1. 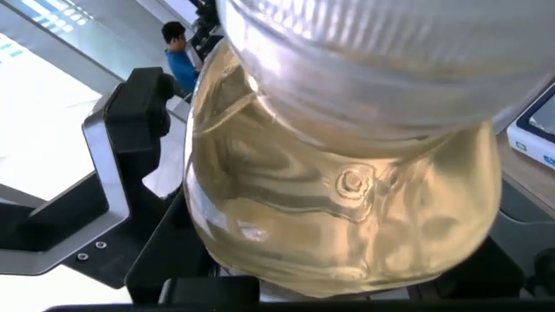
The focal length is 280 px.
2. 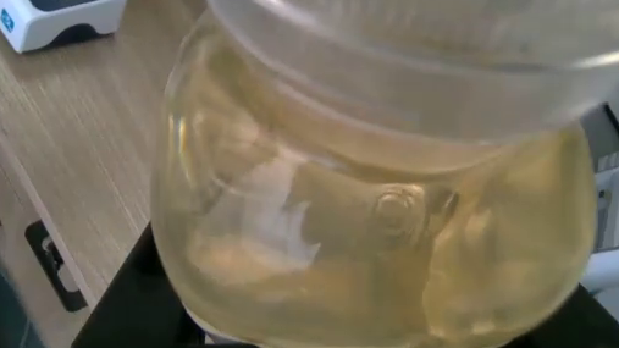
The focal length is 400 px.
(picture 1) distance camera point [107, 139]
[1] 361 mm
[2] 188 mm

[2]

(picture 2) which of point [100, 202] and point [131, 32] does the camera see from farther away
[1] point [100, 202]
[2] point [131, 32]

[2]

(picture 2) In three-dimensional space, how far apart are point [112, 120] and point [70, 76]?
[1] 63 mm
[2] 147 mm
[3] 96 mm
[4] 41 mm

[1]

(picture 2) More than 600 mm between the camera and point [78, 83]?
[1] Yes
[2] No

[2]

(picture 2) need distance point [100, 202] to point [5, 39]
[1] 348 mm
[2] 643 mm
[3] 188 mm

[3]

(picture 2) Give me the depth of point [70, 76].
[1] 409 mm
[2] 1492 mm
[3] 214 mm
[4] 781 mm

[1]

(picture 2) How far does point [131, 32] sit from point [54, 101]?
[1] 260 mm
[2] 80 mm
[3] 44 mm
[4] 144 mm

[4]

